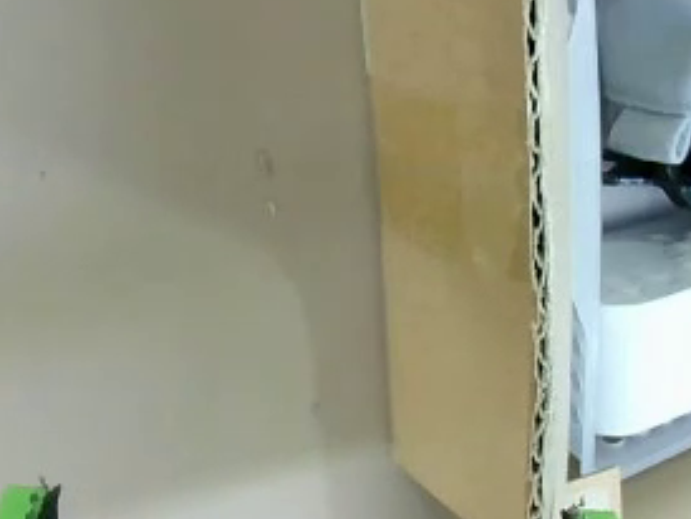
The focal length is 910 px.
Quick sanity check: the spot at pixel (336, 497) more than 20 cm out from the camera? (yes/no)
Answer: Yes
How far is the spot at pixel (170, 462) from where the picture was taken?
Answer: Approximately 30.8 cm
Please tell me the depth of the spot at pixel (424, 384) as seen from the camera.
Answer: Approximately 31.3 cm
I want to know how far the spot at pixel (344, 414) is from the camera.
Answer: Approximately 33.5 cm
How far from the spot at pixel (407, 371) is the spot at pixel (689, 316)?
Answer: Approximately 10.1 cm
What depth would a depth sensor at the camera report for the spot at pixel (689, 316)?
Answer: Approximately 29.7 cm
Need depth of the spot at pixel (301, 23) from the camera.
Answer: Approximately 29.3 cm
